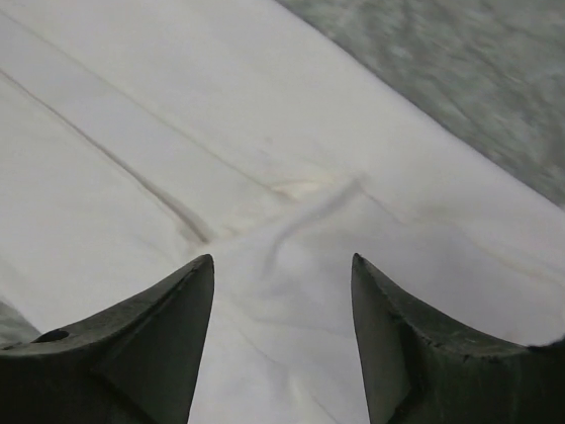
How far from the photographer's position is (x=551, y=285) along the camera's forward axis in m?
0.232

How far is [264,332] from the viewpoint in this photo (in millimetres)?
256

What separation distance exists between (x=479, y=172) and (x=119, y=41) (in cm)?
22.2

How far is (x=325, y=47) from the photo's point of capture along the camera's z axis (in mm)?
221

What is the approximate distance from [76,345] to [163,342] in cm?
2.9

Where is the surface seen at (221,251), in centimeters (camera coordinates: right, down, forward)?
(-3.8, 2.5, 24.9)

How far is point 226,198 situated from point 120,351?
175 millimetres

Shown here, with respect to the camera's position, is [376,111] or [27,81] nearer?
[376,111]

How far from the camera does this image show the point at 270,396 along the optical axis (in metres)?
0.267

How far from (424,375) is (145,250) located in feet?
0.731

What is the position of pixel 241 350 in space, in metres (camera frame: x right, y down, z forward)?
(-0.027, 0.091, 0.262)

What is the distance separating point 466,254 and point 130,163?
211mm

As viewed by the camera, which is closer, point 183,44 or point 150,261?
point 183,44

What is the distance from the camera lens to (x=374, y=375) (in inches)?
4.04

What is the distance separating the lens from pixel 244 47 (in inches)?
8.91

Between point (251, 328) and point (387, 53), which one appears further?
point (251, 328)

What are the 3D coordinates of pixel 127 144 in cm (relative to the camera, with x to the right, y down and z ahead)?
(-9.4, -4.1, 24.5)

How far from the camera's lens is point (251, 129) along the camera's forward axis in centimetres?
23.4

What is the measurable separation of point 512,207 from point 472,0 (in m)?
0.117

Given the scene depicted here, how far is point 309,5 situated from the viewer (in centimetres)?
22.0

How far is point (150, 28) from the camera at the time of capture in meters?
0.231
